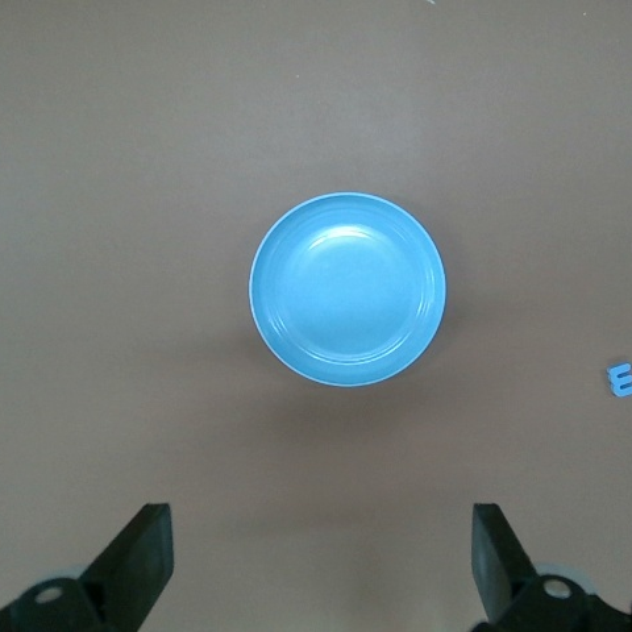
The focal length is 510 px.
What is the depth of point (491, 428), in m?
0.570
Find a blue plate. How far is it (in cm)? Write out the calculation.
Pixel: (346, 282)
Opposite edges: (279, 221), (415, 358)
Apparent size = sqrt((415 - 279)**2 + (358 - 221)**2) = 193 px
Actual size ~ 19.7 cm
Depth = focal length * actual size / apparent size = 510 * 19.7 / 193 = 52.1 cm
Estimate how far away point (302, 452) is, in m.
0.570
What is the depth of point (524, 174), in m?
0.521
